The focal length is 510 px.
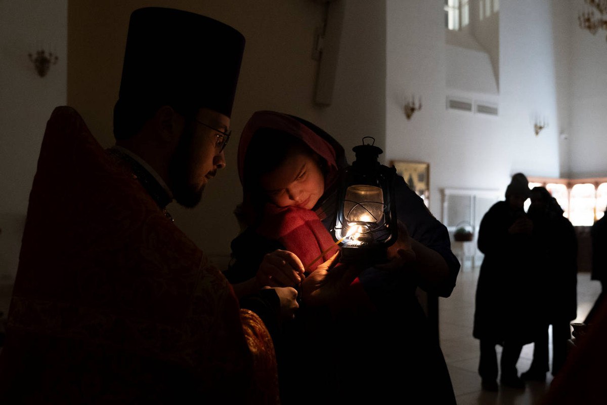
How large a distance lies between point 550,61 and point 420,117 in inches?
243

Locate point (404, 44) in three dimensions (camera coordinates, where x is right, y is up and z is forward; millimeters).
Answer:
(2850, 4465, 14344)

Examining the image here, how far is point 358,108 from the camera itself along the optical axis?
13.2ft

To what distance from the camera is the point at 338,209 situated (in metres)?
1.64

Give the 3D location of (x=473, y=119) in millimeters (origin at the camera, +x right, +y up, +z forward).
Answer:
(5292, 2571, 15789)

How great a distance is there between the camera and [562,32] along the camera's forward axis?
57.9ft

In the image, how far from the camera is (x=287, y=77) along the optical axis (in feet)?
11.8

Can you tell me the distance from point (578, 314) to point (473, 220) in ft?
25.5

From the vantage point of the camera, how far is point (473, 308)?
8.78 metres

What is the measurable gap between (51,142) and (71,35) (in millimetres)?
1891

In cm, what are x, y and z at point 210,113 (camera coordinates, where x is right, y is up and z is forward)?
(-26, 25, 144)

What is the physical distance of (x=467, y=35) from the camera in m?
16.7

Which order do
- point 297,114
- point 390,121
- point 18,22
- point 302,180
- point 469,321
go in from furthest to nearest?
point 390,121, point 469,321, point 18,22, point 297,114, point 302,180

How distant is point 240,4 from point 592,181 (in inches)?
672

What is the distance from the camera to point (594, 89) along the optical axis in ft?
56.4

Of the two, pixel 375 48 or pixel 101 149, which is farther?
pixel 375 48

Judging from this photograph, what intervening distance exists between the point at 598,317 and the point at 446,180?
15109 mm

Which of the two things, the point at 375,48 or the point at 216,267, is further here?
the point at 375,48

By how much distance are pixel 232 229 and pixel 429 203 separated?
12.2 m

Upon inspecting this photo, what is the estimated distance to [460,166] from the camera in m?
15.5

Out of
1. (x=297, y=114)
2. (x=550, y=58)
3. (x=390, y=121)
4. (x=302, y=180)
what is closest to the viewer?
(x=302, y=180)

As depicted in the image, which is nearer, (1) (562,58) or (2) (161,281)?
(2) (161,281)

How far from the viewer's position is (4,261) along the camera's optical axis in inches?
223
